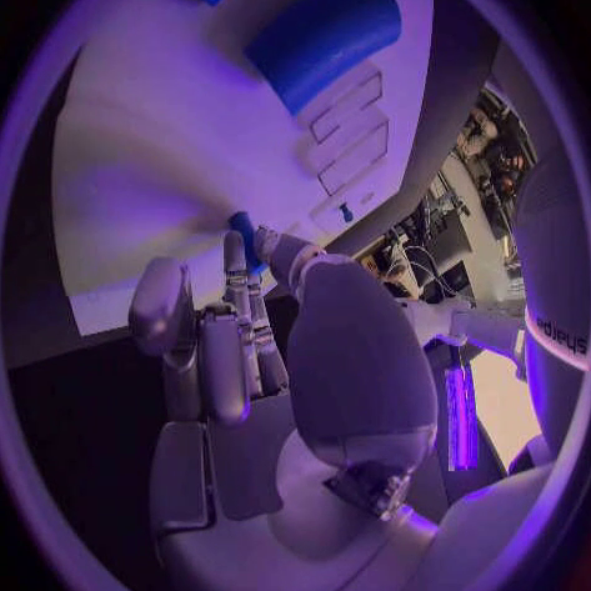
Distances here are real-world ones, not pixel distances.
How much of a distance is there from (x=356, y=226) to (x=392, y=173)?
0.160 m

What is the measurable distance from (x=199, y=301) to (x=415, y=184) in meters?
0.481

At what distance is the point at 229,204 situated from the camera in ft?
0.384

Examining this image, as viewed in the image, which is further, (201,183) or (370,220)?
(370,220)

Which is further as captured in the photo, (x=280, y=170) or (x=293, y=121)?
(x=280, y=170)

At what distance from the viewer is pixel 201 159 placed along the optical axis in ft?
0.247

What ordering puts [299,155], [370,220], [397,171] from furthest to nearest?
[370,220]
[397,171]
[299,155]

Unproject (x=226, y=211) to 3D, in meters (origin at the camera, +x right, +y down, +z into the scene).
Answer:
(-0.055, -0.054, 0.122)

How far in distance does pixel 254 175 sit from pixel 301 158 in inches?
1.55

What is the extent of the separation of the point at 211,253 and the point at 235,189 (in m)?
0.068

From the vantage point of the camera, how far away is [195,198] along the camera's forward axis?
94 millimetres

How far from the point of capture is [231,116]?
0.214 feet

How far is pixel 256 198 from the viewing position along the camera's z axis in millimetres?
129

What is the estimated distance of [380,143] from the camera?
0.359ft

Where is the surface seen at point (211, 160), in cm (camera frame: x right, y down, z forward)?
(-4.9, -6.4, 8.0)

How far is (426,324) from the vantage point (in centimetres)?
35.0

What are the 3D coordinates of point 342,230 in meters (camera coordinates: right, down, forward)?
(0.098, -0.107, 0.329)

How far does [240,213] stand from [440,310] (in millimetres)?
529

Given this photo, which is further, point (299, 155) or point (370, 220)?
point (370, 220)

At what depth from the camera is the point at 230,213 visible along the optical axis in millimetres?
125

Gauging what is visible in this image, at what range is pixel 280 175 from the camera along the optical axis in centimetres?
12.1

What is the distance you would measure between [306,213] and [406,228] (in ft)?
2.447

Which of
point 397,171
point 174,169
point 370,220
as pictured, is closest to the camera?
point 174,169
